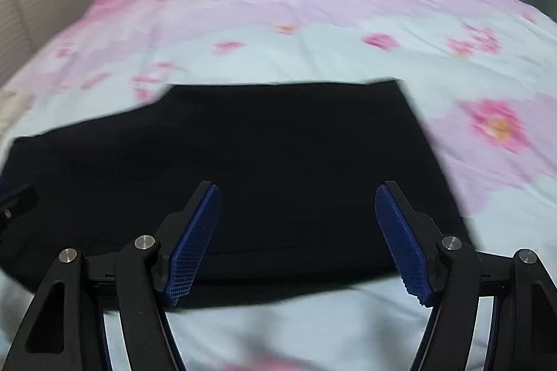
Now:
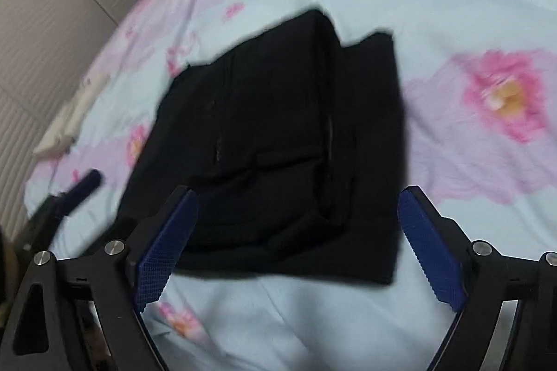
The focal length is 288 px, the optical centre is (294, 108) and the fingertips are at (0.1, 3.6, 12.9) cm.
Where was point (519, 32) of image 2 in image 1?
[495, 88]
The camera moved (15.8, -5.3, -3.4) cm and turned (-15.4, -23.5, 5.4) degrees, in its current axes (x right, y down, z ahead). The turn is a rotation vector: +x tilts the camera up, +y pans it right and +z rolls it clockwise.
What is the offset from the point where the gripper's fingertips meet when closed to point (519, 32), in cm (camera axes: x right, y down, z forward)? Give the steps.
Match in image 1: (495, 88)
Lens distortion: too large to triangulate
Depth ≈ 19.7 cm
Right of the camera ≈ 20.7 cm
Down from the camera ≈ -7.0 cm
Offset = (right, down, depth) − fingertips = (20.7, -7.0, 19.7) − (0.1, 3.6, 12.9) = (20.6, -10.6, 6.8) cm
Between the fingers? no
